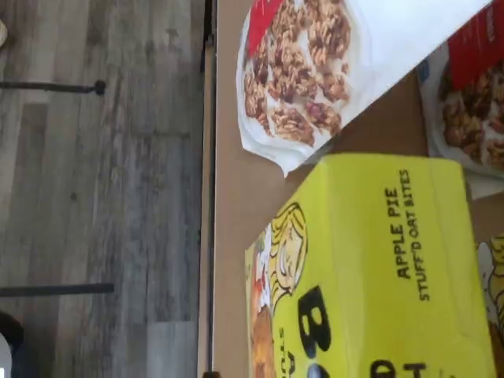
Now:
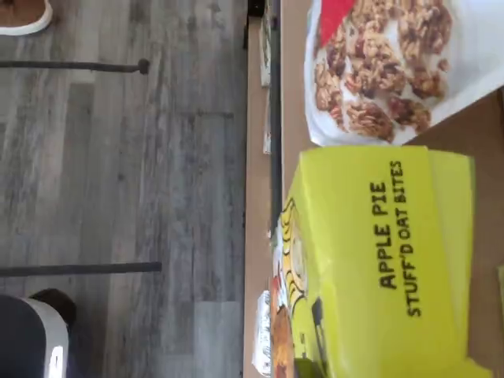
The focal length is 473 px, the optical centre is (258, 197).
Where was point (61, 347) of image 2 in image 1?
[3, 369]
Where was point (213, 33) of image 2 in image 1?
[171, 56]
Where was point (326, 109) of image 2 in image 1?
[254, 116]
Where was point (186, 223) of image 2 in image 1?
[140, 243]
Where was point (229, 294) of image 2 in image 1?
[184, 314]
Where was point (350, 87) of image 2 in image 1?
[272, 93]
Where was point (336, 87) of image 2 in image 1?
[261, 94]
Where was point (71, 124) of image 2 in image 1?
[23, 143]
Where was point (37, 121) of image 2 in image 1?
out of view
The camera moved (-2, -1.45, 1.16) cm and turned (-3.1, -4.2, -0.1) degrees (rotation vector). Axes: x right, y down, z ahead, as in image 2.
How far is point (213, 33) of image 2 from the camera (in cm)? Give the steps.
In image 1: (171, 56)
Lens distortion: small
With the camera's turn undone = (171, 56) rotated by (3.1, 4.2, 0.1) degrees = (205, 29)
Disparity in x = 205 - 213 = -8 px, too small to triangulate
Depth by eye ~ 112.9 cm
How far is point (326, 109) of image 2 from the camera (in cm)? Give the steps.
In image 1: (254, 116)
Lens distortion: small
With the camera's turn undone = (254, 116) rotated by (3.1, 4.2, 0.1) degrees = (289, 89)
Disparity in x = 289 - 326 = -37 px
Pixels from centre = 289 - 258 = 31 px
Depth = (focal length * move right - pixels from centre * move ahead) / disparity = (473 * (-2) - 31 * 1.16) / (-37) = (-946 - 35.96) / (-37) = -981.96 / (-37) = 26.5 cm
